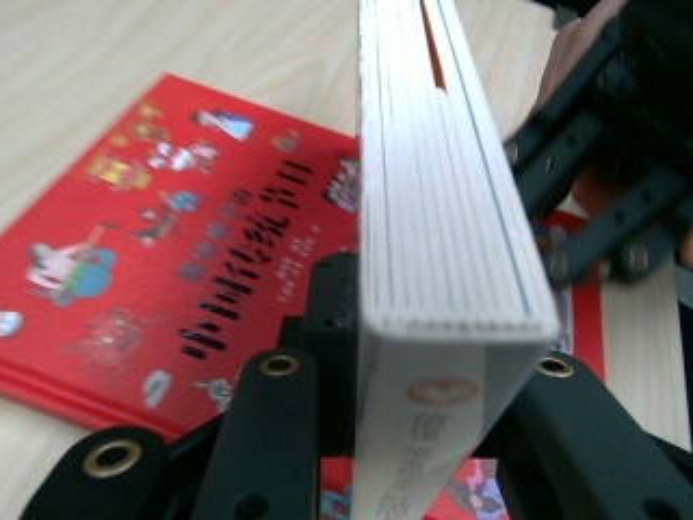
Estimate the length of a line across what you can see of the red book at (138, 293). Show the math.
Actual size ≈ 17.7 cm
Endpoints: (27, 402), (313, 124)
Size in the image = sqrt((313 - 27)^2 + (402 - 124)^2) = 399 px
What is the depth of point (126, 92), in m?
0.26
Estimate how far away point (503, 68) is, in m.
0.35
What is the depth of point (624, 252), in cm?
14.1
